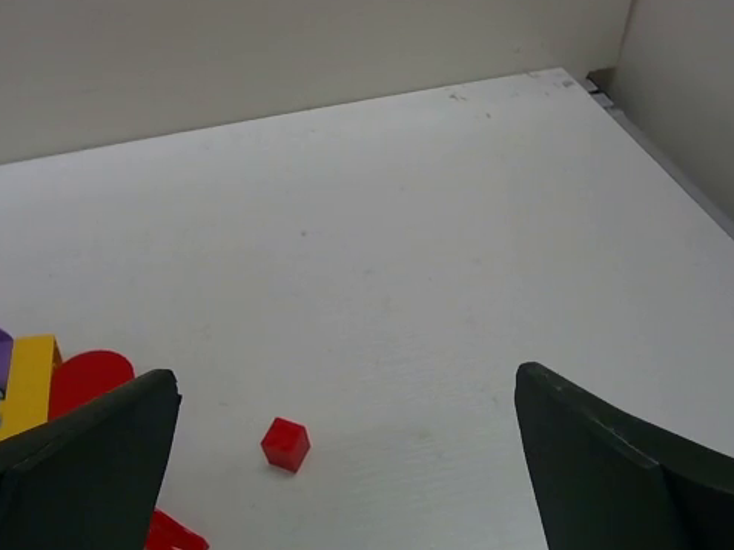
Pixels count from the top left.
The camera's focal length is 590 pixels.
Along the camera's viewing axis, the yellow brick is 11.4 in out.
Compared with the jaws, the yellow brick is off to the left.
